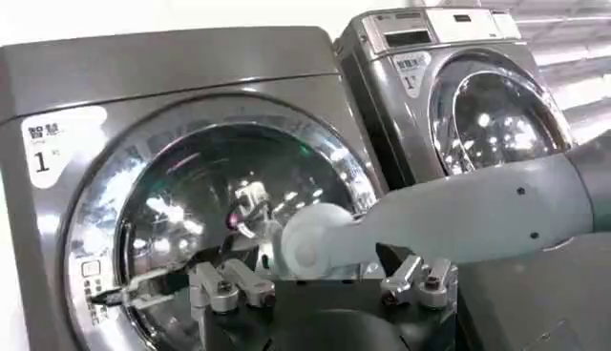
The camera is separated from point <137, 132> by 529 mm.
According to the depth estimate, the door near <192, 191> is 569 mm from the camera.
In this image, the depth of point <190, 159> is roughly 564 mm.
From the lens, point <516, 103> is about 1034 mm away.
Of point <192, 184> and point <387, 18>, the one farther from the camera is point <387, 18>.
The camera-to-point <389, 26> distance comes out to 871 mm.
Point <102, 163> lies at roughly 499 mm from the camera.
